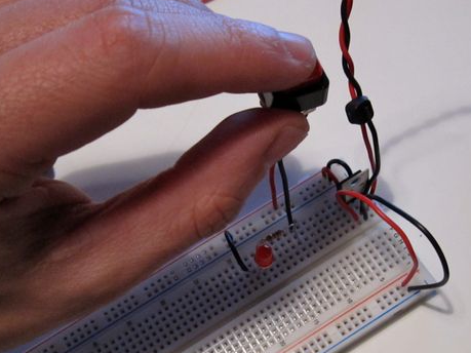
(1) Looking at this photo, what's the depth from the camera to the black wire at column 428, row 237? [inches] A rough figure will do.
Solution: 12
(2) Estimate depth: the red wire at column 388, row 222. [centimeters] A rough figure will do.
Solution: 30
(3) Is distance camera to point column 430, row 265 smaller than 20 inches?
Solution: yes
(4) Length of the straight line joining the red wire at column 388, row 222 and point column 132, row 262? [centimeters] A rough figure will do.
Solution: 9
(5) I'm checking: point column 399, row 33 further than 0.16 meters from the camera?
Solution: yes
